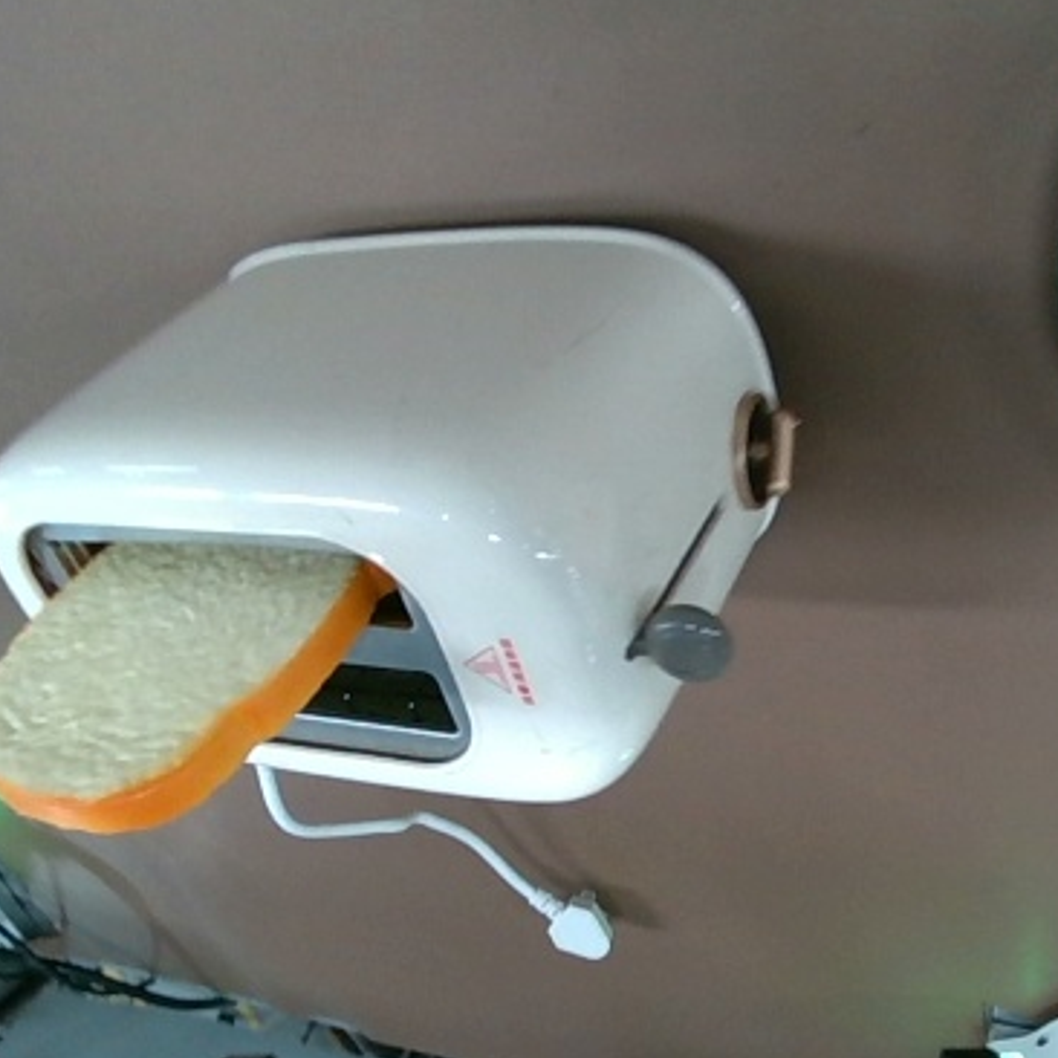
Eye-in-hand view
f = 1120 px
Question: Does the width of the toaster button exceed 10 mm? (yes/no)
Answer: Yes

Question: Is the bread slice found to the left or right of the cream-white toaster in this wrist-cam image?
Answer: Left

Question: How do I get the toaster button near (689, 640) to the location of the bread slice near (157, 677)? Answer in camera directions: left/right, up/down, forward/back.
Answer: Left by 144 mm, down by 10 mm, forward by 3 mm

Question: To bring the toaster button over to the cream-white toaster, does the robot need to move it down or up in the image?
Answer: Up

